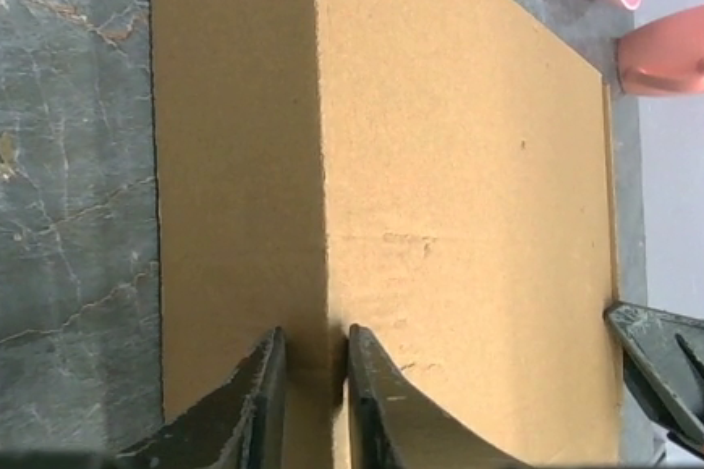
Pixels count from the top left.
In the gripper's forward direction, the gap from the tips to the box at <384, 141> measures 4.8 centimeters.
